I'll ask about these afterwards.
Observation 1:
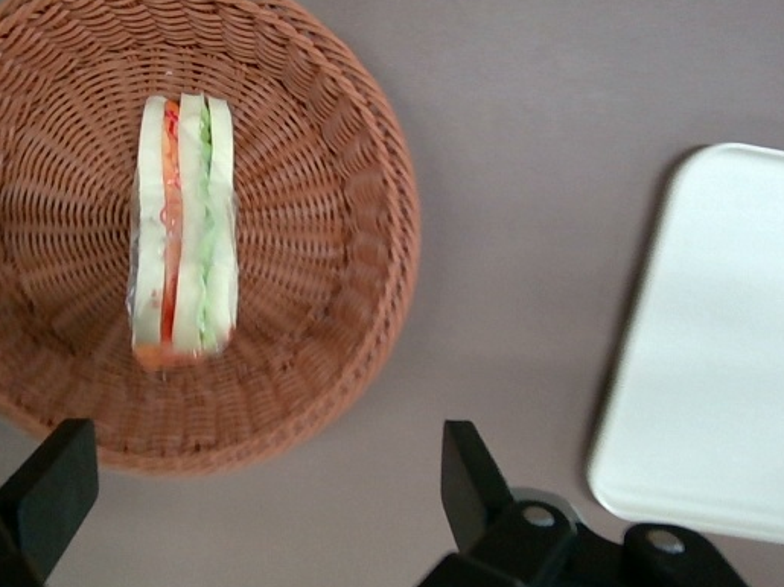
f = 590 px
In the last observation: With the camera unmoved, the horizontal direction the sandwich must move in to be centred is right.
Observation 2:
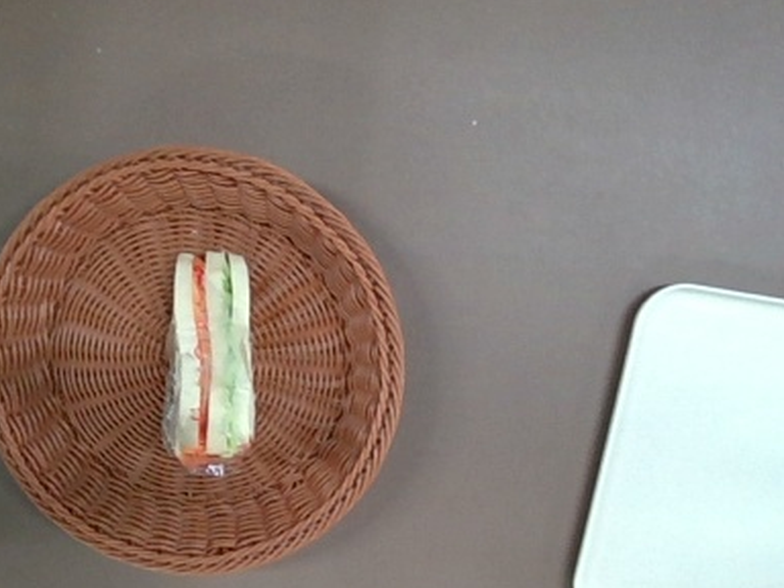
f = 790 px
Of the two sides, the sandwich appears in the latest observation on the left.
